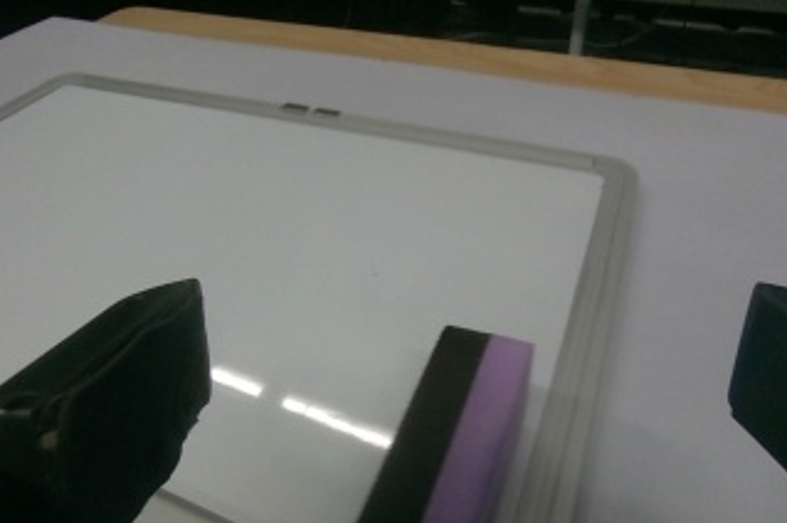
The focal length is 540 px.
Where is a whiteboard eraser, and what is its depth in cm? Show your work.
Position in the image: (450, 462)
Edge pixels: (395, 437), (499, 484)
Size in the image = √((499 - 395)² + (484 - 437)²) = 114 px
Actual size ≈ 2.9 cm
Distance = focal length · actual size / size in the image = 540 · 2.9 / 114 = 13.7 cm
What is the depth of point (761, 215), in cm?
28.0
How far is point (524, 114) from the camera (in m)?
0.365
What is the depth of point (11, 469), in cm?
5.5
